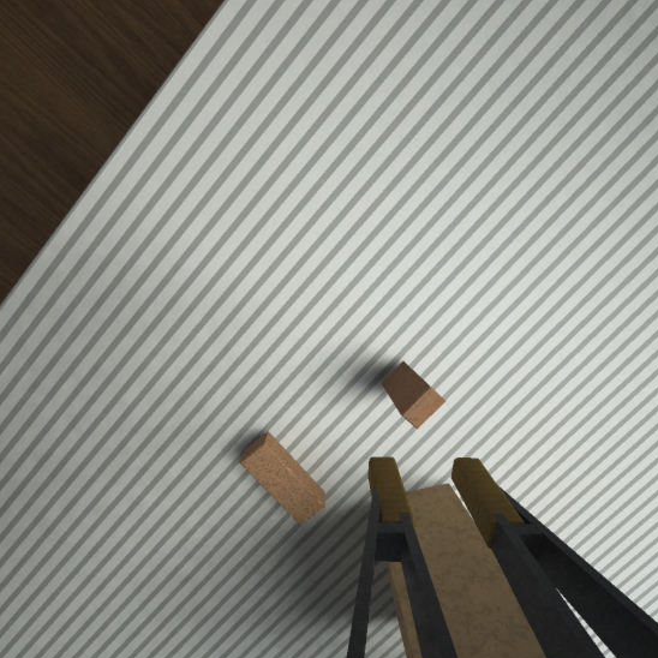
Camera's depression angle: 80 degrees
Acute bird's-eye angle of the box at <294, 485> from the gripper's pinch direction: 50 degrees
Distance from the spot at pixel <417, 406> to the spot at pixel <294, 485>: 0.107 metres
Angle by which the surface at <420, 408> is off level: 1 degree
